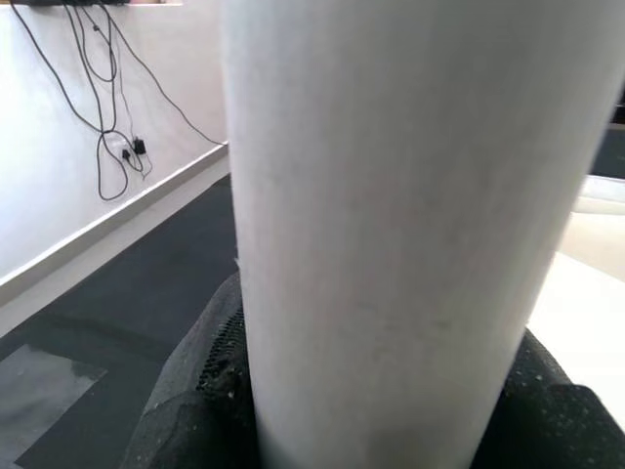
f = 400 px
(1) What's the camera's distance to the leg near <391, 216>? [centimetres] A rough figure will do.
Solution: 4
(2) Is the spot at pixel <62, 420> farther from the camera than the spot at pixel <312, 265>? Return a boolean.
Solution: True
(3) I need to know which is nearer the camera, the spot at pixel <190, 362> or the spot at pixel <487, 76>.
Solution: spot at pixel <487, 76>
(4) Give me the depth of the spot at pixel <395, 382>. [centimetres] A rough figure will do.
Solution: 5
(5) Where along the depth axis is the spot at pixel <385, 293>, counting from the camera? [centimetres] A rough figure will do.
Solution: 5
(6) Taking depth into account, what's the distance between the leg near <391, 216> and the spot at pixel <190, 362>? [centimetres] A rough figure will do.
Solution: 4
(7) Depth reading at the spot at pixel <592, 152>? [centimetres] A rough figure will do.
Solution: 4
